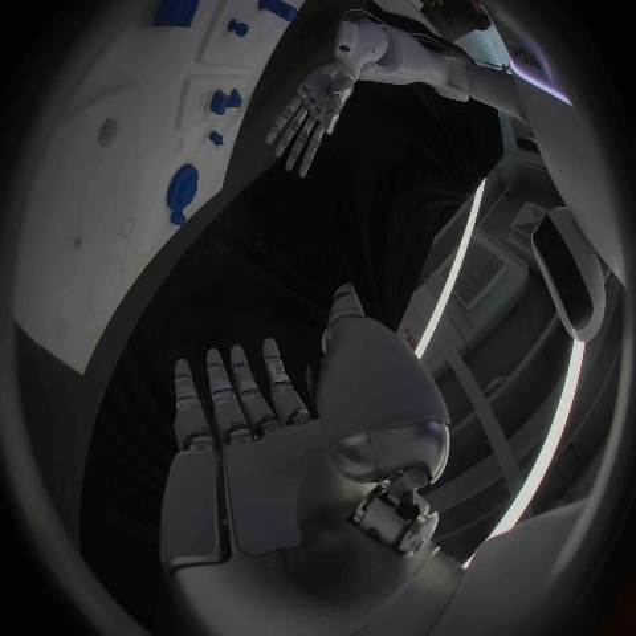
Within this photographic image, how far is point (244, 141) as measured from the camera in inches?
12.35

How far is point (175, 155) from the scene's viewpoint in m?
0.150

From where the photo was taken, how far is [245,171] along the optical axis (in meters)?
0.446

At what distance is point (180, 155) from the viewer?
0.159 metres

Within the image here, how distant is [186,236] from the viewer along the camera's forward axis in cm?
31.4

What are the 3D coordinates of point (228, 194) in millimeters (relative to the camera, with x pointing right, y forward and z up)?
(-242, 425, 279)

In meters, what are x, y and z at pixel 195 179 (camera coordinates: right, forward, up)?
(-0.180, 0.204, 0.167)

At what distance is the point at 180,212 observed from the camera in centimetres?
21.8

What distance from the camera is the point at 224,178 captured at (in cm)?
34.3

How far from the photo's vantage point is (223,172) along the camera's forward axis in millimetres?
316

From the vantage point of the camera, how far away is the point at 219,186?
1.113 ft
